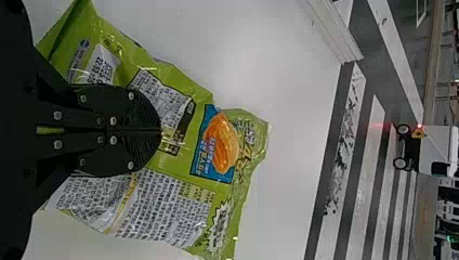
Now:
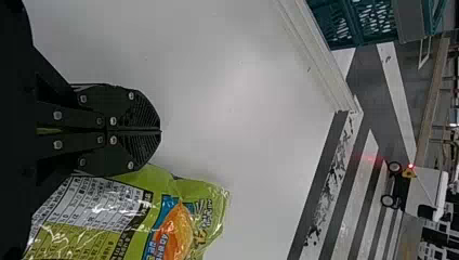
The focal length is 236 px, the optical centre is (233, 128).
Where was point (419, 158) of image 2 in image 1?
[427, 118]
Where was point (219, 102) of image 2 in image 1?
[241, 55]
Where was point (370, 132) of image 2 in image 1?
[375, 98]
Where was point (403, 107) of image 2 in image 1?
[405, 69]
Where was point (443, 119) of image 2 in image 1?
[447, 76]
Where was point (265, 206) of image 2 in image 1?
[291, 150]
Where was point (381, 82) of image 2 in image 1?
[380, 46]
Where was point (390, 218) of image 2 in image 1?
[404, 180]
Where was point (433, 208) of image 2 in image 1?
[447, 164]
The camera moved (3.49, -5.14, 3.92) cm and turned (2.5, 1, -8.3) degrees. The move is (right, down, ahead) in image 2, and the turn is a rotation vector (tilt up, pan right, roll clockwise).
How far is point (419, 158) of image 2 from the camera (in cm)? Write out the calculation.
Match in image 1: (427, 118)
Lens distortion: small
Corrected for the turn = (427, 118) rotated by (-2.5, -1, 8.3) degrees = (419, 156)
Shift in y = 156 - 158 = -2 px, too small to triangulate
Depth by eye ≈ 542.8 cm
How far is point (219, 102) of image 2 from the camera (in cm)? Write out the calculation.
Match in image 1: (241, 55)
Lens distortion: small
Corrected for the turn = (241, 55) rotated by (-2.5, -1, 8.3) degrees = (246, 68)
Shift in y = 68 - 102 = -34 px
Pixels from centre = 68 - 128 = -60 px
Depth = (focal length · move down - pixels from centre · move ahead) / shift = (236 · (-5.14) - (-60) · 3.92) / (-34) = (-1213.04 - (-235.2)) / (-34) = -977.84 / (-34) = 28.8 cm
